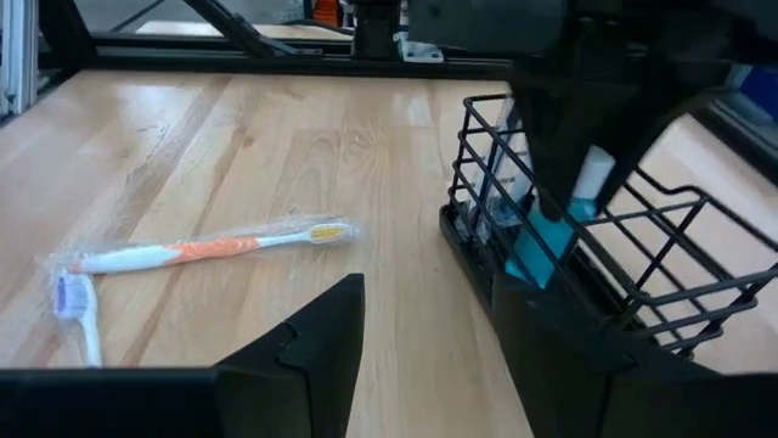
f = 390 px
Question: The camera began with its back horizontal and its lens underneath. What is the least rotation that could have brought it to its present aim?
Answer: 47 deg

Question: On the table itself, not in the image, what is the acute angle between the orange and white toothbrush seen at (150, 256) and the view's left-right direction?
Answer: 13 deg

